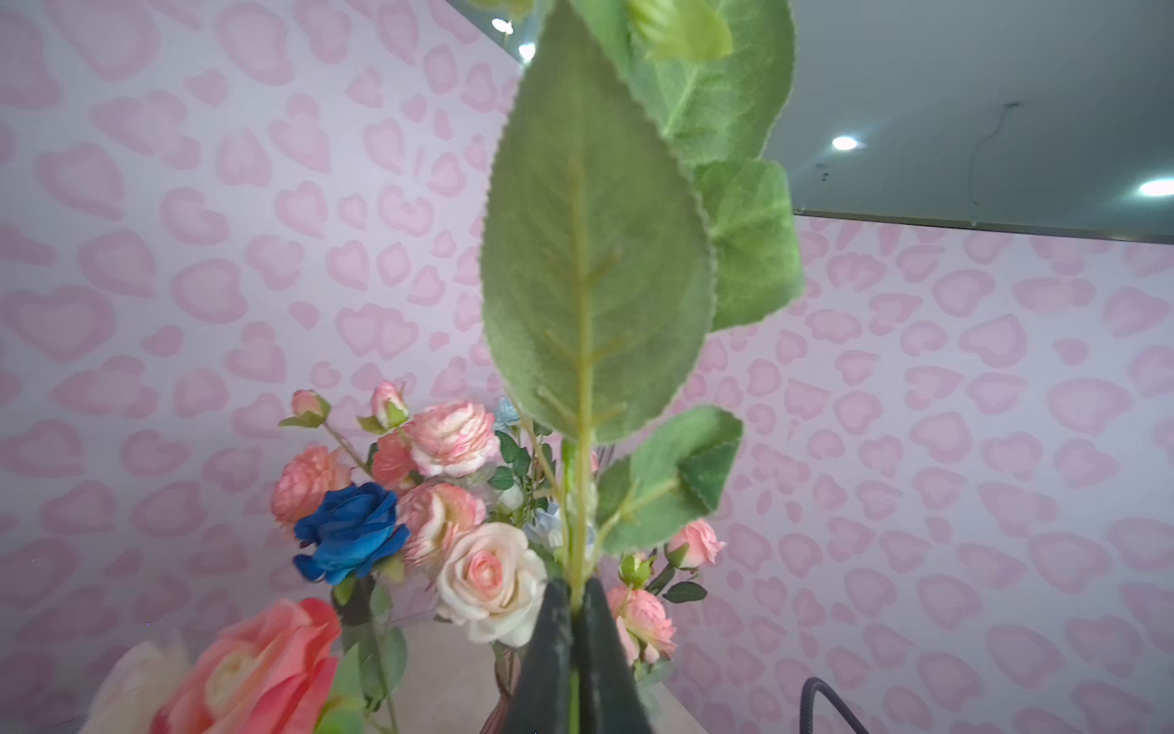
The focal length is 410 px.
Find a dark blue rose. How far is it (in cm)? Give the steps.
Pixel: (352, 528)
Endpoints: (334, 491), (360, 576)
Apparent size = sqrt((360 - 334)**2 + (576 - 491)**2) = 89 px
Actual size ~ 6.4 cm
Depth = focal length * actual size / apparent size = 410 * 6.4 / 89 = 29.5 cm
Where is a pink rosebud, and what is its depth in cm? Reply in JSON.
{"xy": [638, 610], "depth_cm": 33.7}
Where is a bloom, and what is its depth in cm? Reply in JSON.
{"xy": [491, 582], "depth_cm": 29.2}
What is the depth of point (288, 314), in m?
0.540
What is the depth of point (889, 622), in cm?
64.9
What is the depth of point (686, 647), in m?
0.871
